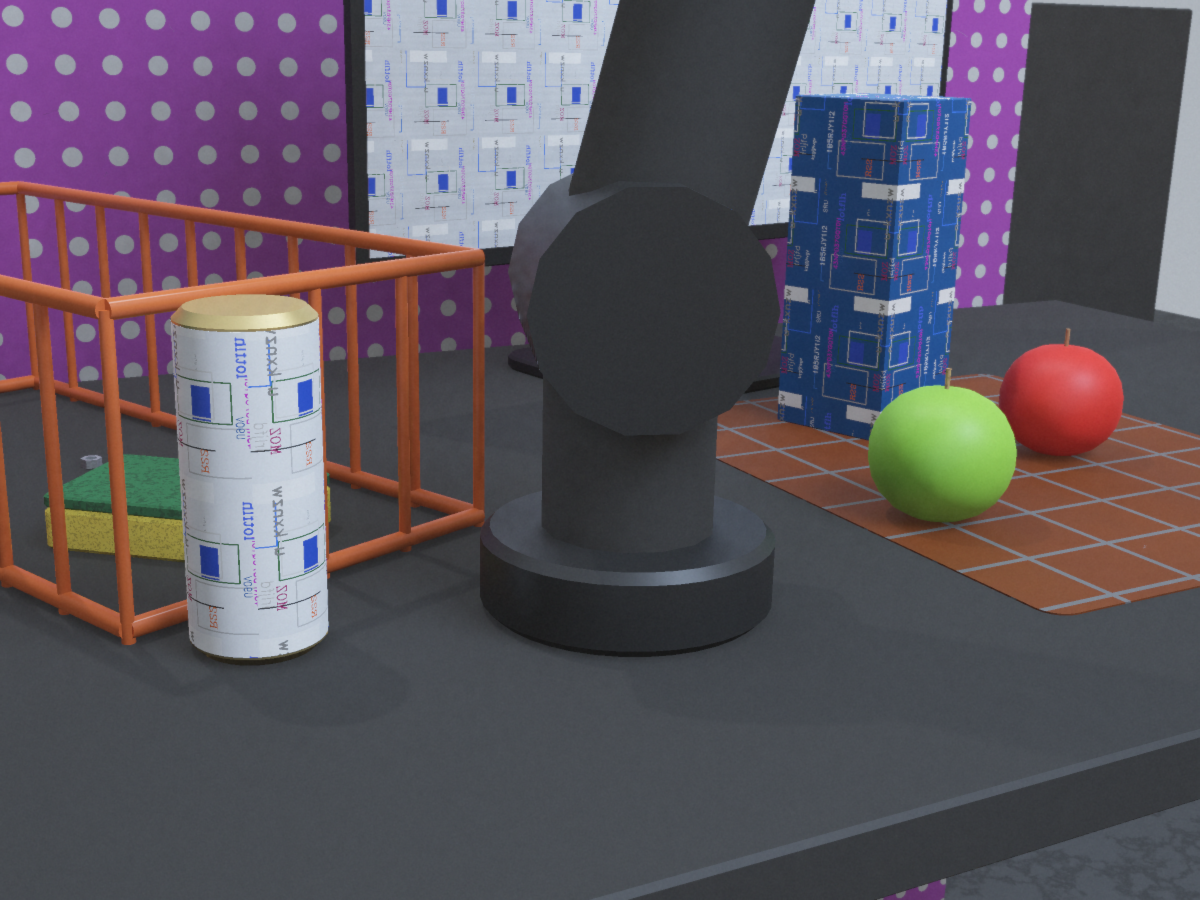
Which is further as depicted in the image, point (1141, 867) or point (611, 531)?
point (1141, 867)

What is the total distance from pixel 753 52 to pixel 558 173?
427 millimetres

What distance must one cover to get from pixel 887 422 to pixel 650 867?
13.73 inches

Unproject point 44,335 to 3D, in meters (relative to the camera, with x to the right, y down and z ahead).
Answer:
(-0.215, -0.044, 0.564)

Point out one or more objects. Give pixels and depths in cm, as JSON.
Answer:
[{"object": "nut", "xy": [91, 462], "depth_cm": 79.0}, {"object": "box", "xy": [870, 254], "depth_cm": 85.4}]

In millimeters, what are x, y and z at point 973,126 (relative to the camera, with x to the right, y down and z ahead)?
(358, -310, 1397)

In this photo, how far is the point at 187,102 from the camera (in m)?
1.054

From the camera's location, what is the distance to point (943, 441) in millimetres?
697

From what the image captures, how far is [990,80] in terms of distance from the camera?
1.393m

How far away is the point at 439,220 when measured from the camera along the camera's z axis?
900mm

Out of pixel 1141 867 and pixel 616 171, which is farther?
pixel 1141 867

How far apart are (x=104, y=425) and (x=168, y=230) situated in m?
0.242

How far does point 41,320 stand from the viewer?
0.562 m

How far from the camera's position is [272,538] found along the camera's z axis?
0.536 m

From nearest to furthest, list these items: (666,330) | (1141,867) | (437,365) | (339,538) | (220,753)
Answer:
(220,753)
(666,330)
(339,538)
(437,365)
(1141,867)

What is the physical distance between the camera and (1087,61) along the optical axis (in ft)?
9.077

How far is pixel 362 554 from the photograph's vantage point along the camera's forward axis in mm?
653

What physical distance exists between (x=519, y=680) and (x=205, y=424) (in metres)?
0.148
